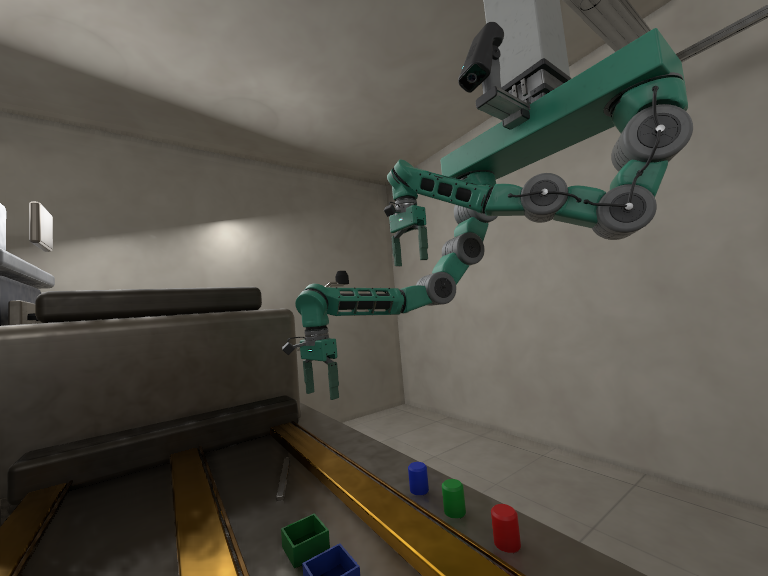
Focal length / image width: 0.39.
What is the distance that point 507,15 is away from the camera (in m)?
0.901

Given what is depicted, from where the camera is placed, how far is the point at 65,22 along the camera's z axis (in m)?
1.802

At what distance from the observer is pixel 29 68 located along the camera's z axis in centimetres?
208.4

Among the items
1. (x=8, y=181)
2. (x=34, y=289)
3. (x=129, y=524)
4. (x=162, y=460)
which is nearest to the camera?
(x=129, y=524)

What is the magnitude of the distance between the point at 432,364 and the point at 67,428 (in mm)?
3326

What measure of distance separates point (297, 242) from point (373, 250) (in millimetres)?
1036

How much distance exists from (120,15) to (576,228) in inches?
126.47

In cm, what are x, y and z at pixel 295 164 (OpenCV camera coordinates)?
(-101.2, -141.3, 367.1)

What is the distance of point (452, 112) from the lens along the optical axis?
2945mm

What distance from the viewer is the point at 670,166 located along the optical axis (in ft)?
6.611

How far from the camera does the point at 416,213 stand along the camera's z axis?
87.6cm

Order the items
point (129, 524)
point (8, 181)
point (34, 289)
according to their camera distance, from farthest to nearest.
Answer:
point (8, 181), point (34, 289), point (129, 524)

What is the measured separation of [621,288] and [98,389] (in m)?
2.825

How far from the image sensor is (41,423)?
848 millimetres

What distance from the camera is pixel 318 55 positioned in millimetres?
2178

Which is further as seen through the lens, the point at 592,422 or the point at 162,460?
the point at 592,422

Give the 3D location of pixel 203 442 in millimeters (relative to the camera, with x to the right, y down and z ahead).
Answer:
(-542, 464, 964)

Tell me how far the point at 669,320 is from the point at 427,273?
226.1cm

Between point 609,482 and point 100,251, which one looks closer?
point 609,482

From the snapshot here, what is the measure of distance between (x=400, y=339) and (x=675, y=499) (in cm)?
291.1

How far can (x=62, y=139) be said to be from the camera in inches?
103.28

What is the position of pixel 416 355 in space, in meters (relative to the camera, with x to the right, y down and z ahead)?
(0.411, 0.854, 4.060)

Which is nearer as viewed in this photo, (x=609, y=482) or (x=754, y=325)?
(x=754, y=325)
